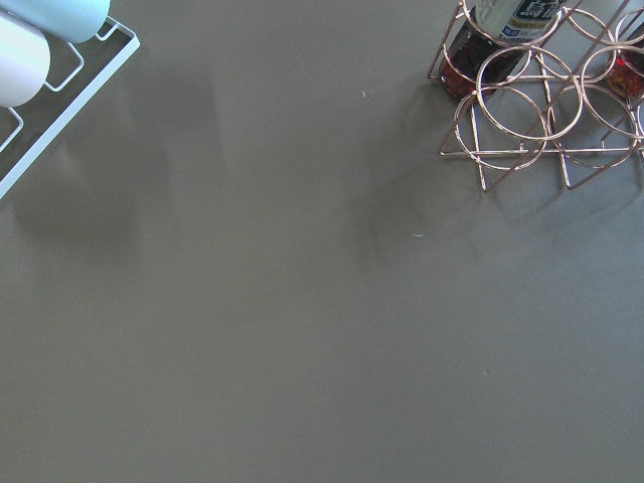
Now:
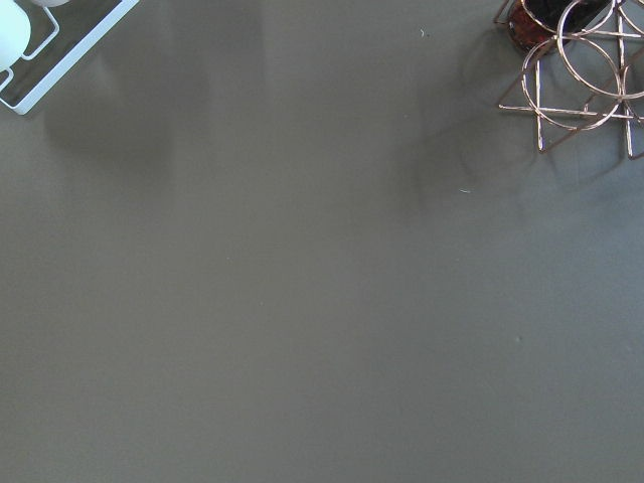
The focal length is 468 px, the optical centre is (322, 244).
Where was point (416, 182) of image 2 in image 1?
[371, 232]
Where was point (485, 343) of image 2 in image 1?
[454, 380]
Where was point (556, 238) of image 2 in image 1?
[510, 271]
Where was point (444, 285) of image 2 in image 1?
[408, 327]
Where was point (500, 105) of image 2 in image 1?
[441, 152]
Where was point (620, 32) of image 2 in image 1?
[544, 75]
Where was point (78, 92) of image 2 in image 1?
[45, 179]
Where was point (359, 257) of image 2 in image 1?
[325, 308]
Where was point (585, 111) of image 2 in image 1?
[520, 149]
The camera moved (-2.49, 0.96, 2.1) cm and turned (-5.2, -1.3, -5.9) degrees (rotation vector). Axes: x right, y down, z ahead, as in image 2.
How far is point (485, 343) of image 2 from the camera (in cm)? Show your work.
Same point in image 1: (454, 380)
Lens distortion: small
Without the rotation = (454, 380) rotated by (5.2, 1.3, 5.9) degrees = (450, 349)
Parallax in x = 450 − 485 = -35 px
Pixels from centre = 450 − 322 = 128 px
Depth = (focal length × move right − pixels from centre × move ahead) ÷ parallax = (468 × (-2.49) − 128 × 2.1) ÷ (-35) = (-1165.32 − 268.8) ÷ (-35) = -1434.12 ÷ (-35) = 41.0 cm
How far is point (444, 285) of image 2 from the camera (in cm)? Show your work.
Same point in image 1: (408, 327)
Lens distortion: small
Without the rotation = (408, 327) rotated by (5.2, 1.3, 5.9) degrees = (411, 293)
Parallax in x = 411 − 444 = -33 px
Pixels from centre = 411 − 322 = 89 px
Depth = (focal length × move right − pixels from centre × move ahead) ÷ parallax = (468 × (-2.49) − 89 × 2.1) ÷ (-33) = (-1165.32 − 186.9) ÷ (-33) = -1352.22 ÷ (-33) = 41.0 cm
